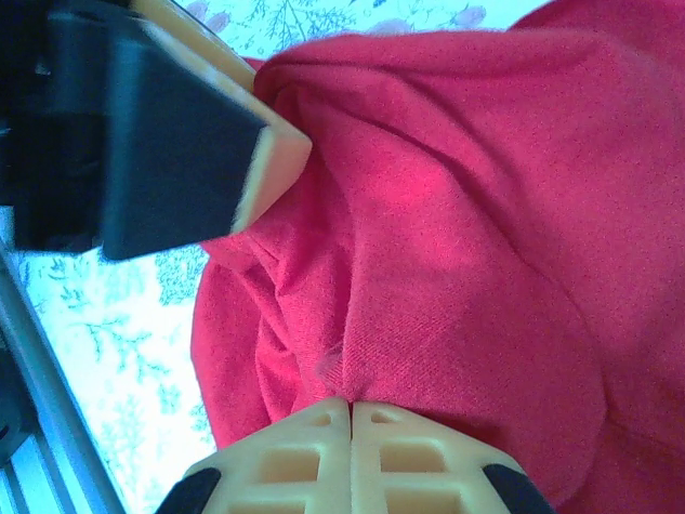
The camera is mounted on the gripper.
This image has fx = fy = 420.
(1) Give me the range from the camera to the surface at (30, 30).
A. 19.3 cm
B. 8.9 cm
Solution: B
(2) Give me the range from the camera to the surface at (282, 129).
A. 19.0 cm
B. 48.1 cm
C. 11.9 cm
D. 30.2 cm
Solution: C
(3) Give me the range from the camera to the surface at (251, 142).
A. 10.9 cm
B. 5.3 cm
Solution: A
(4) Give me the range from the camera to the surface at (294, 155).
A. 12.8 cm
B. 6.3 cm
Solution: A
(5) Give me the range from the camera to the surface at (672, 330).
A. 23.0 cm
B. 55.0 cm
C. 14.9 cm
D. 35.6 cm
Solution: C
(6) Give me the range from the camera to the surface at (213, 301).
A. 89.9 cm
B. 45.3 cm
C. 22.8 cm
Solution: C
